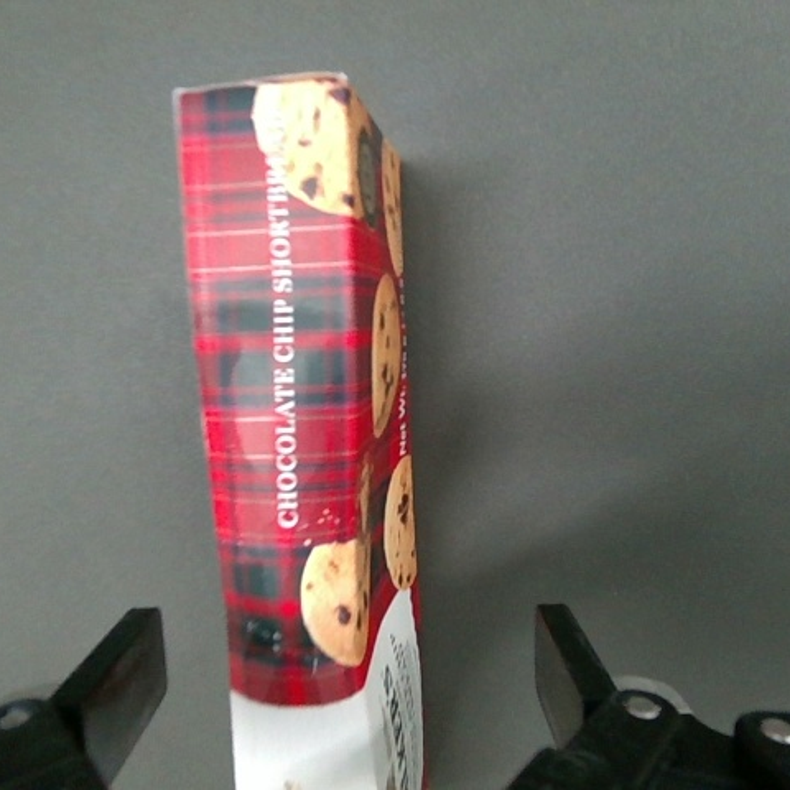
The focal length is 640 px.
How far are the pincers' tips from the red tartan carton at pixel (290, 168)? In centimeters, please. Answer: 10.7 cm
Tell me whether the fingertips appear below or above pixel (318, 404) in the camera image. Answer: below
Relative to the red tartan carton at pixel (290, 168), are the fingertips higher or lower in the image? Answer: lower
